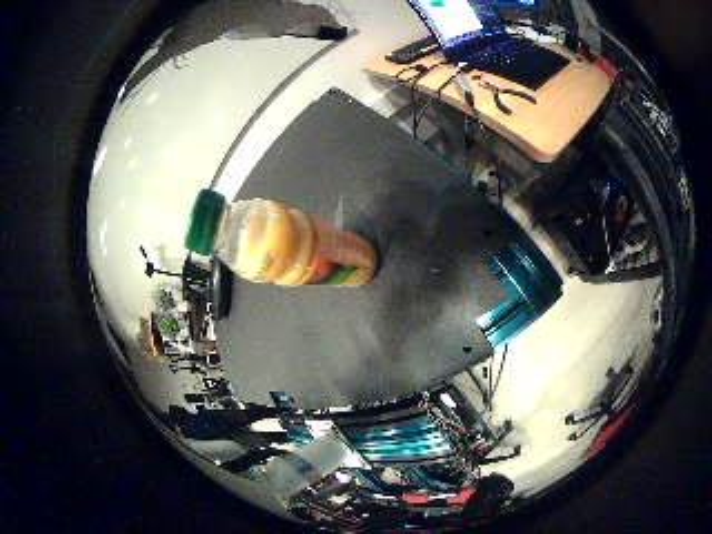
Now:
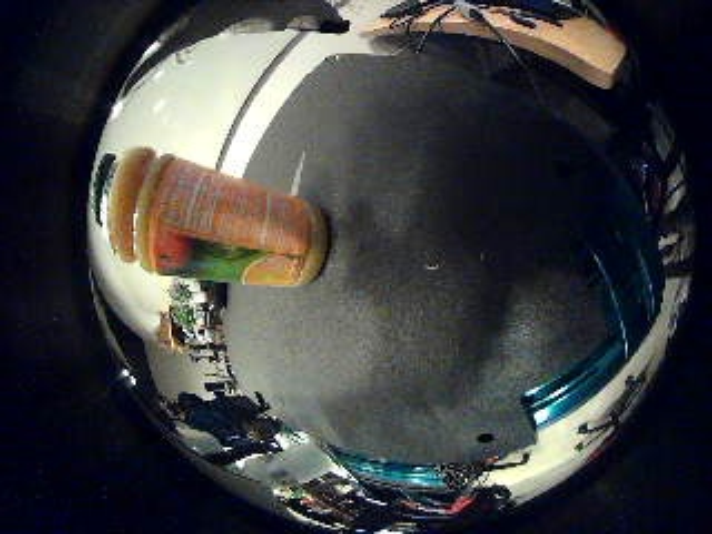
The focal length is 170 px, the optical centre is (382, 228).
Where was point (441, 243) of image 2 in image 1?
[436, 261]
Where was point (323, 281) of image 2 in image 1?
[372, 282]
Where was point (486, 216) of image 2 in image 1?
[454, 250]
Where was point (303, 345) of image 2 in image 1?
[355, 325]
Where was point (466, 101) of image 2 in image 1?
[450, 190]
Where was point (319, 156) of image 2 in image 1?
[356, 203]
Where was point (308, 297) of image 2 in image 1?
[359, 293]
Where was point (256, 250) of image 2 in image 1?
[354, 267]
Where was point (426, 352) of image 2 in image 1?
[433, 308]
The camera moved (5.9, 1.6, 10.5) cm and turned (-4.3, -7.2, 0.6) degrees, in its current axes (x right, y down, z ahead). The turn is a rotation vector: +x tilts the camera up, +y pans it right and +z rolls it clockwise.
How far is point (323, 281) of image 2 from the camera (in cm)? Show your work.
In image 1: (372, 282)
Lens distortion: small
Corrected for the turn = (372, 282) rotated by (4.3, 7.2, -0.6) degrees = (394, 268)
Parallax in x = 394 - 323 = 71 px
Pixels from centre = 394 - 382 = 12 px
Depth = (focal length · move right - pixels from centre · move ahead) / parallax = (170 · 5.9 - 12 · 10.5) / 71 = (1003 - 126) / 71 = 877 / 71 = 12.4 cm
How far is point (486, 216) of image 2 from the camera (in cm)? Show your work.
In image 1: (454, 250)
Lens distortion: too large to triangulate
Estimated depth ≈ 6.9 cm
